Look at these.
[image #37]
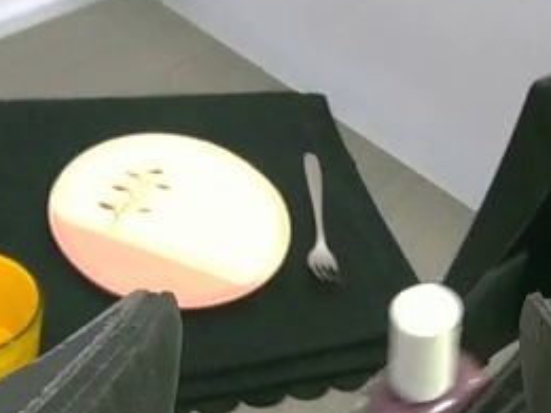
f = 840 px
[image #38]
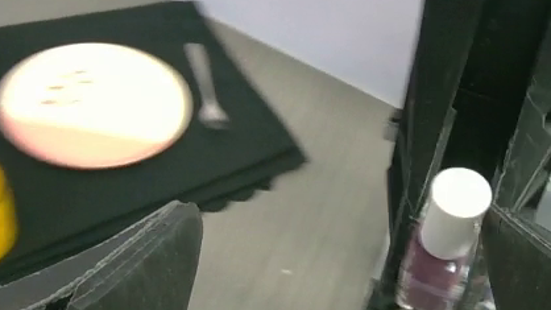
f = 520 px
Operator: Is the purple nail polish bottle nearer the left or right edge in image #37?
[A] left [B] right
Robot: [B]
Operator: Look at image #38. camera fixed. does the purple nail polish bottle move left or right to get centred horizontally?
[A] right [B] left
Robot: [B]
